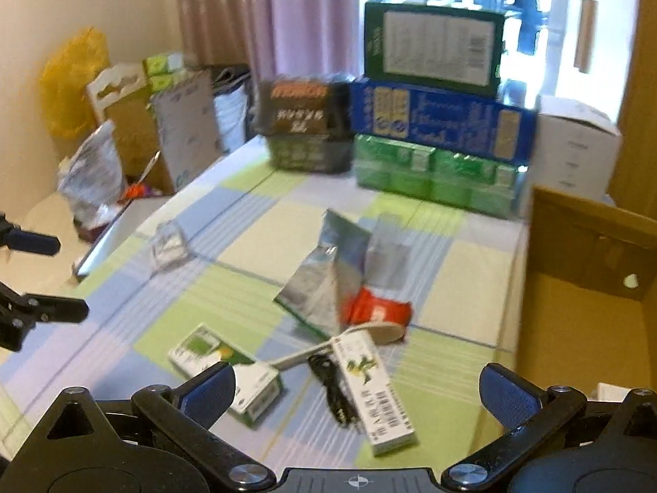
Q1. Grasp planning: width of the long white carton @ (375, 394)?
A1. 37 millimeters.

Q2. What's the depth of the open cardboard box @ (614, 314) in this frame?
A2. 399 millimeters.

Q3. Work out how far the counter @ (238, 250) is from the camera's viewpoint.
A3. 505 millimeters.

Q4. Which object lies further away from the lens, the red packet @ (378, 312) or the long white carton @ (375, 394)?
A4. The red packet.

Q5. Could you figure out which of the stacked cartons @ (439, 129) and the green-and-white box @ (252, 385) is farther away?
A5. The stacked cartons.

